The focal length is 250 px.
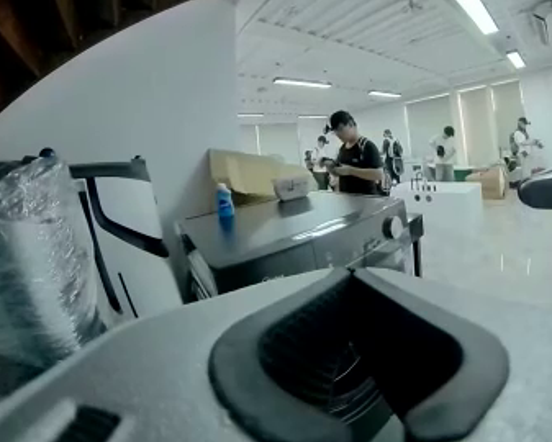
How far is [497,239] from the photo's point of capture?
2265mm

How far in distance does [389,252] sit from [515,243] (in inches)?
105.96

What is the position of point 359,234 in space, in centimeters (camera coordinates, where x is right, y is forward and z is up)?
(20.5, 60.7, -4.1)

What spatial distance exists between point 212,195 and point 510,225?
3.584m

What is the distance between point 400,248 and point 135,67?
179.5 centimetres

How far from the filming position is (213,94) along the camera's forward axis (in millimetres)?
1715

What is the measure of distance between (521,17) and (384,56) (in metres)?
2.160

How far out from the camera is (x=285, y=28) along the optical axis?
2.382 meters

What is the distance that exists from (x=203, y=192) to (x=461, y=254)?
8.573 feet

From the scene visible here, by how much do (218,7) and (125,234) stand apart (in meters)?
1.726

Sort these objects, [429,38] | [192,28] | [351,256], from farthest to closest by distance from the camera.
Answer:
[429,38], [192,28], [351,256]

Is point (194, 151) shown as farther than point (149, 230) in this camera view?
Yes

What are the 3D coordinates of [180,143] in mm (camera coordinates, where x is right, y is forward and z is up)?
(-671, 1678, 500)

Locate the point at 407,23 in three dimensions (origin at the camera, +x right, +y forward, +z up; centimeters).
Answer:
(148.6, 205.0, 235.8)

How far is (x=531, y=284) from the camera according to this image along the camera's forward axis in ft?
4.713

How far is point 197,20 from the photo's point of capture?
1.471 m

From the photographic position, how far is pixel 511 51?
6.455 ft

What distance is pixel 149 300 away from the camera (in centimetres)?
123.3

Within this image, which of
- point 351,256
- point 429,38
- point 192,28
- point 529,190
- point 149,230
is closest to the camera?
point 529,190

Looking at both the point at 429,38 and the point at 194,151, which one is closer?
the point at 194,151

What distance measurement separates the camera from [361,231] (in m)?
0.611

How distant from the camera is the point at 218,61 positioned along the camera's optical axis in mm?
1662

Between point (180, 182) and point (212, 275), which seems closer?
point (212, 275)
